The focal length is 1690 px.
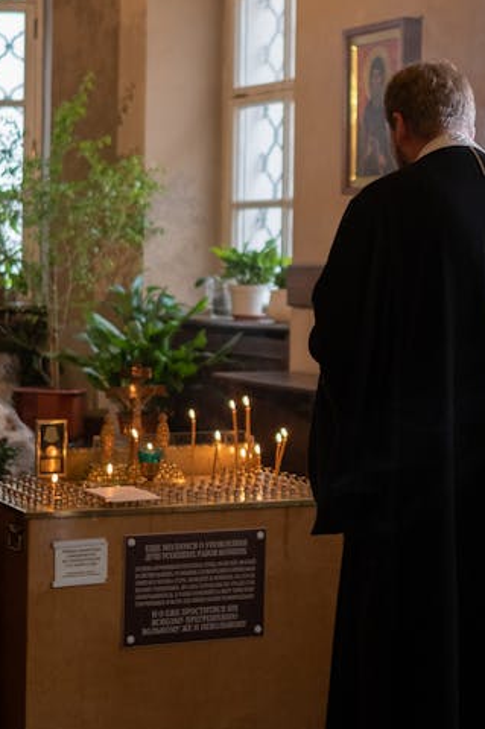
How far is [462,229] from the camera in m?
3.73

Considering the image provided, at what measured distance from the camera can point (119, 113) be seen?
11312 millimetres

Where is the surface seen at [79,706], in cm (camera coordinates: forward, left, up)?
(516, 49, -102)

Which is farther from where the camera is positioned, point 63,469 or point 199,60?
point 199,60

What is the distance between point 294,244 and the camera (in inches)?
354

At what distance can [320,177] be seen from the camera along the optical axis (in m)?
8.91

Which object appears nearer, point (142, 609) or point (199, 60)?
point (142, 609)

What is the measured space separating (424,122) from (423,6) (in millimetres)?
4228

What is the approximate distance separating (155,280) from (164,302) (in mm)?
823

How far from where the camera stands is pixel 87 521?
16.8ft

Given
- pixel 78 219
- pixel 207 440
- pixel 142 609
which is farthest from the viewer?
pixel 78 219

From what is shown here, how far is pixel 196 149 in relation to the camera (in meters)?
11.3

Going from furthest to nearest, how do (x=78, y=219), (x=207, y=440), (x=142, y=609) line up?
1. (x=78, y=219)
2. (x=207, y=440)
3. (x=142, y=609)

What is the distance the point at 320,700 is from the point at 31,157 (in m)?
6.52

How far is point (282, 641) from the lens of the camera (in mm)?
5445

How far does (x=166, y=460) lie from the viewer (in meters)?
5.84

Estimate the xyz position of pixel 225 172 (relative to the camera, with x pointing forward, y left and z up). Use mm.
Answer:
(11301, 113, 1287)

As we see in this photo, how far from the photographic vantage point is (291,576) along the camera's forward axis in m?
5.45

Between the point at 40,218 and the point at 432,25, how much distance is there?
363 cm

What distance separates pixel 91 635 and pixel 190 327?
5362 mm

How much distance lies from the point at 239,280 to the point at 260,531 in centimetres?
520

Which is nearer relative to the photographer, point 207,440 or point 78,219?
point 207,440

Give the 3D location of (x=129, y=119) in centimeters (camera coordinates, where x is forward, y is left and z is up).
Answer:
(1122, 75, 163)
